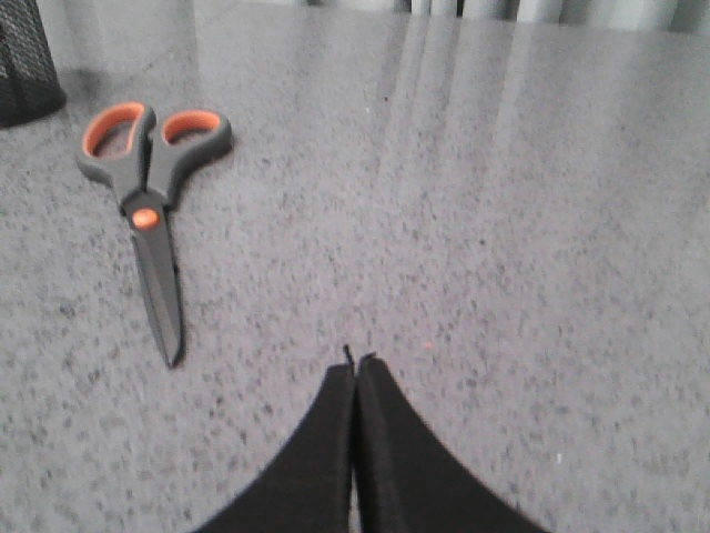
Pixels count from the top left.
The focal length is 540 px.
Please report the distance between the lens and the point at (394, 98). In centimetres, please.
It's roughly 38.5 cm from the lens.
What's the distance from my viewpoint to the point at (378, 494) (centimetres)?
I'd say 6.9 cm.
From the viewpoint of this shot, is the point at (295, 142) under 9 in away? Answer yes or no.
no
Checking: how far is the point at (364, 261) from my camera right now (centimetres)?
Roughly 22.6 cm from the viewpoint.
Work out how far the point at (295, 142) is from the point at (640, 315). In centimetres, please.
About 20.3 cm.
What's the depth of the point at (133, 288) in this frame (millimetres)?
207 mm or so.
